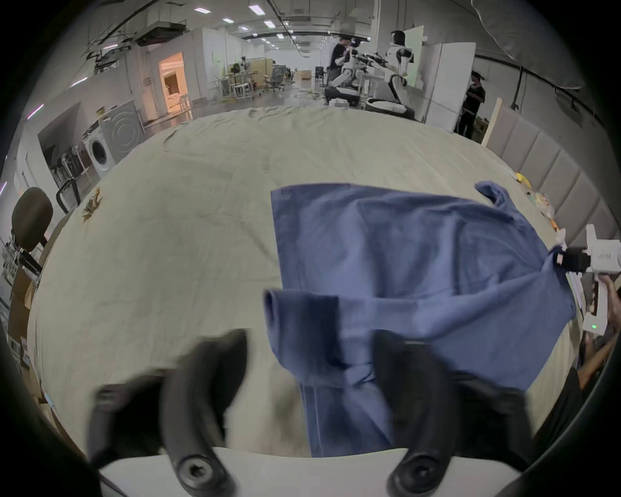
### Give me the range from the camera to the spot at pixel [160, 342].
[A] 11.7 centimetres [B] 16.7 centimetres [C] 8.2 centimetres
A

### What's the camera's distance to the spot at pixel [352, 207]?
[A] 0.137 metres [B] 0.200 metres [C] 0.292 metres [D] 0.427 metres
B

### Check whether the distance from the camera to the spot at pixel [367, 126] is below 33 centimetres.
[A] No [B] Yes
A

